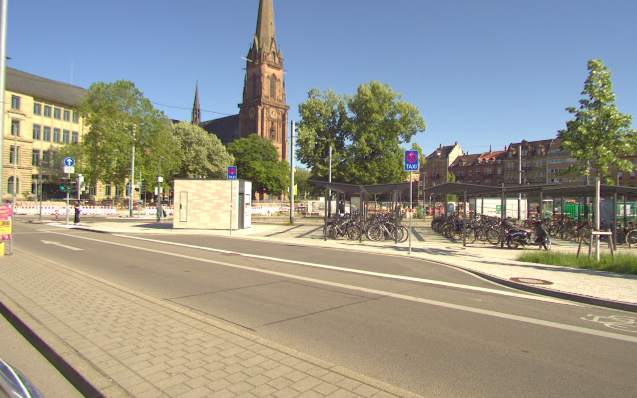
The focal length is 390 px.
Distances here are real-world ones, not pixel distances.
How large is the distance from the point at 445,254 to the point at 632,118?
641 cm

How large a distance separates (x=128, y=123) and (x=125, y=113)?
18.1ft

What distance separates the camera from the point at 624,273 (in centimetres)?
926

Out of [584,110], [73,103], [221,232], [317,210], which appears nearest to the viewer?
[584,110]

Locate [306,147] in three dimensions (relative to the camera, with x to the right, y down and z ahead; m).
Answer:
(-1.83, -7.67, 60.05)

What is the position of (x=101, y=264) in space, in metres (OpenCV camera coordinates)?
(-5.14, 1.50, 9.59)

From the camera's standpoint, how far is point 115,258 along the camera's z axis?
35.7 feet

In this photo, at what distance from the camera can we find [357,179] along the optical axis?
60.9 m

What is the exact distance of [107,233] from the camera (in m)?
20.4

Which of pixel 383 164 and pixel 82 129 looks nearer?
pixel 383 164

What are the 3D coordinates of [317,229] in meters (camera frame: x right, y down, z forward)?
(-0.05, 1.85, 24.20)

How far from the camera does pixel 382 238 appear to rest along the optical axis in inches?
674

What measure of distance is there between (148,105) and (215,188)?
168ft

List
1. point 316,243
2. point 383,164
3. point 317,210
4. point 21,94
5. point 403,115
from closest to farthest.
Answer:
point 316,243
point 317,210
point 383,164
point 403,115
point 21,94

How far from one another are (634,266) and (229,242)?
13.4 meters

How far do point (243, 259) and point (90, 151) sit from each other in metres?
64.4

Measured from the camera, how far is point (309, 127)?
6902 centimetres

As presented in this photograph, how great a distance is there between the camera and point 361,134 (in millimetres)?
58551

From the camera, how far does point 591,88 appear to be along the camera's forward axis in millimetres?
11197

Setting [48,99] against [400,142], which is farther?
[48,99]

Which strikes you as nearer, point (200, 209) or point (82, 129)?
point (200, 209)

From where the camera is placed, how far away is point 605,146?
10.7m

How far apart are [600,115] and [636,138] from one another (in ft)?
3.69
